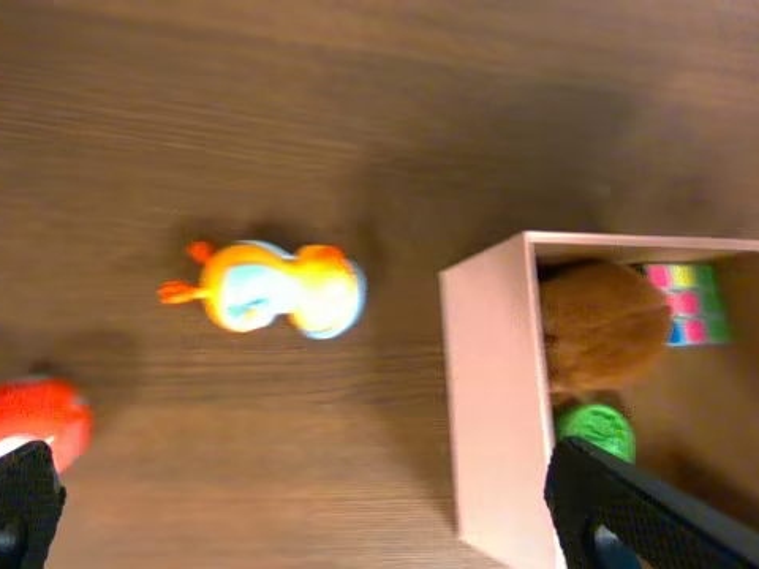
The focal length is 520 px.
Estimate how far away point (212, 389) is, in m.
0.334
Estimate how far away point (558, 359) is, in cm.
30.9
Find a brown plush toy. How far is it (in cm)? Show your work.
Position in the image: (607, 315)
Endpoints: (596, 262), (616, 388)
Size in pixels = sqrt((616 - 596)**2 + (388 - 262)**2) = 128 px
Real size ~ 7.8 cm
Depth = focal length * real size / size in pixels = 520 * 7.8 / 128 = 31.7 cm
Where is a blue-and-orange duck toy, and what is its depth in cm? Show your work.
Position in the image: (263, 283)
Endpoints: (199, 280), (364, 296)
Size in pixels = sqrt((364 - 199)**2 + (296 - 280)**2) = 166 px
Real size ~ 10.3 cm
Depth = focal length * real size / size in pixels = 520 * 10.3 / 166 = 32.3 cm
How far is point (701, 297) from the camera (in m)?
0.354
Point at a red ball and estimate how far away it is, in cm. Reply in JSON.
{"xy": [33, 410], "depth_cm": 26.3}
